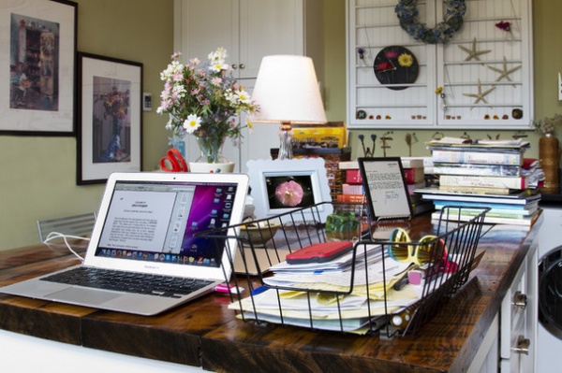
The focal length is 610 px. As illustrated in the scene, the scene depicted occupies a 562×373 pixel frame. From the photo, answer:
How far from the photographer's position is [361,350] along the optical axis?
0.75m

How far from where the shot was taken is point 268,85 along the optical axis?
83.5 inches

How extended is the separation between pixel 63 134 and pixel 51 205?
45 cm

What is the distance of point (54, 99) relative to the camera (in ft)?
12.4

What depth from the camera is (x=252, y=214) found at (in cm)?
178

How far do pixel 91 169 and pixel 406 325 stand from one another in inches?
140

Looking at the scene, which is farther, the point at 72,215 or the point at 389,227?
the point at 72,215

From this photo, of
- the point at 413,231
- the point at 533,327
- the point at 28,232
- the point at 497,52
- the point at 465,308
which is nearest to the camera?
the point at 465,308

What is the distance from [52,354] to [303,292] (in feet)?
1.52

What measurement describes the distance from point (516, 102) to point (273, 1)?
6.30 feet

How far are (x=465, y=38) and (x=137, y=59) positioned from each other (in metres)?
2.42

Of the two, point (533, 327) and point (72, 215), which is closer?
point (533, 327)

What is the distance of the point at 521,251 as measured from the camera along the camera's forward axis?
1.47 metres

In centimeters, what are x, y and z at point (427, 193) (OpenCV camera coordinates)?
(51, 2, 211)

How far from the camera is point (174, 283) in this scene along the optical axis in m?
1.09

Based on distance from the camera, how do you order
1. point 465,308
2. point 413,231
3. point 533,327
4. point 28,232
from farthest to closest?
point 28,232, point 533,327, point 413,231, point 465,308

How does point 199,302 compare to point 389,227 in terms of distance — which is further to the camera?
point 389,227

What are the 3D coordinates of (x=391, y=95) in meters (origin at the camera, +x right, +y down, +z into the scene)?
(0.85, -0.70, 4.71)

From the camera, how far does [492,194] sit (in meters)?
1.97

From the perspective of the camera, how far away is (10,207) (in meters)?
3.52

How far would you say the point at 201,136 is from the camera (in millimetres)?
1795

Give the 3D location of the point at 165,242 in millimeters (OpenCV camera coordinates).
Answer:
(-226, 110, 1188)

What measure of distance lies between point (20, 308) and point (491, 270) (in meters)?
0.87
